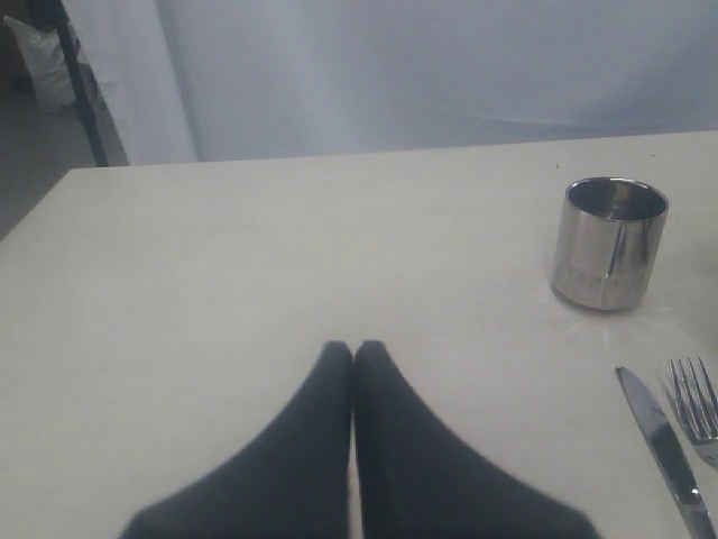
[INFO] depth reading for the cup at [608, 240]: 37.3 cm
[INFO] depth reading for the spot at pixel [435, 165]: 65.3 cm
[INFO] depth reading for the spot at pixel [404, 156]: 68.0 cm
[INFO] depth reading for the spot at pixel [502, 331]: 39.6 cm
[INFO] depth reading for the spot at pixel [546, 247]: 48.6 cm
